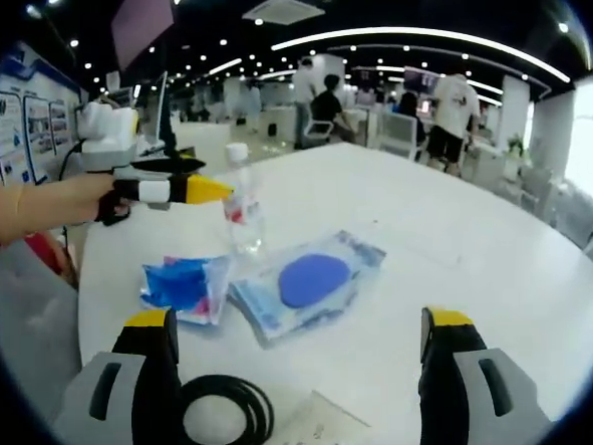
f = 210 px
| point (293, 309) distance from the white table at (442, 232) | 35.8 cm |
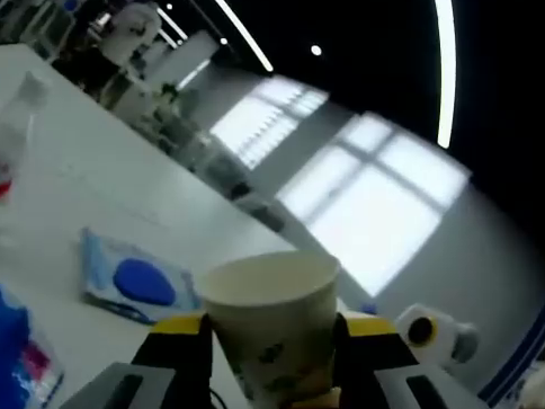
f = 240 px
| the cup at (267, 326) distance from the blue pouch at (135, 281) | 28.2 cm |
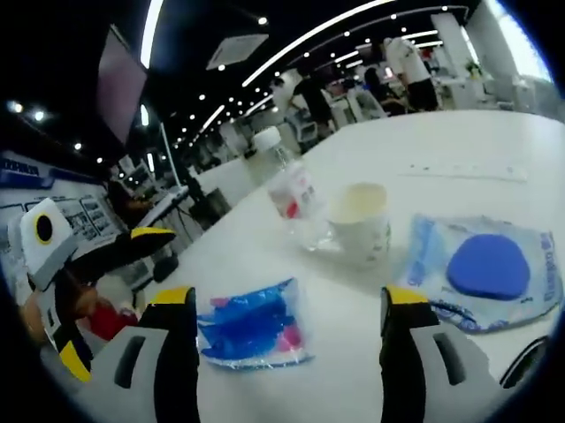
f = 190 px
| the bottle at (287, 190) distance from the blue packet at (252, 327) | 15.7 cm |
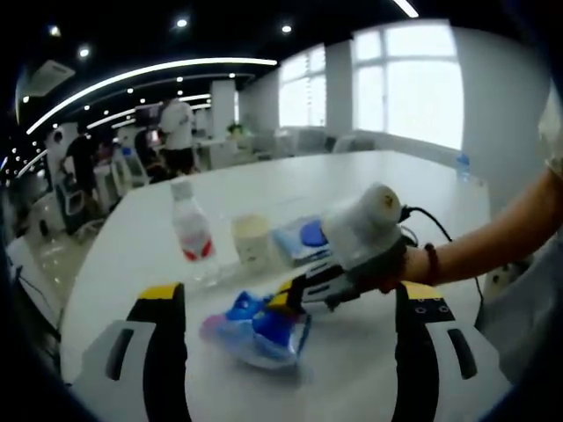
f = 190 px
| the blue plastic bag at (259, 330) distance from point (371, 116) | 288.4 cm |
